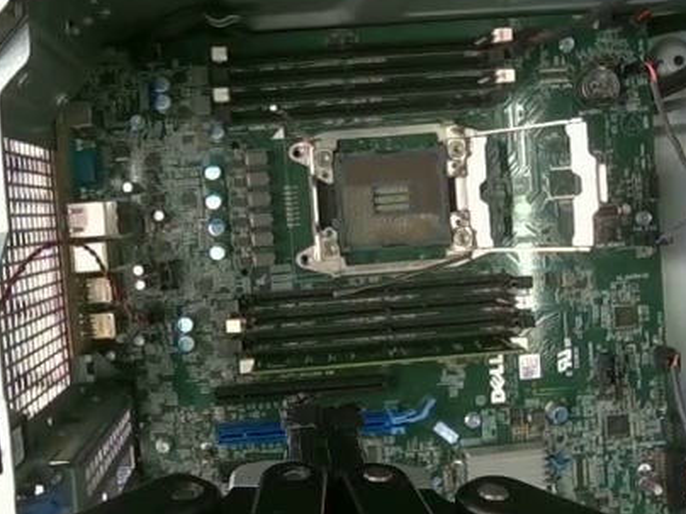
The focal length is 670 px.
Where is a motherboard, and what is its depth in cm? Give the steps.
Pixel: (391, 219)
Edge pixels: (79, 295), (659, 268)
Apparent size = √((659 − 79)² + (295 − 268)²) = 581 px
True size ≈ 30.4 cm
Depth = focal length × true size ÷ apparent size = 670 × 30.4 ÷ 581 = 35.1 cm
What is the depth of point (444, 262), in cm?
35.0
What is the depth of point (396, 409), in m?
0.352
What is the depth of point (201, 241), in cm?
35.0
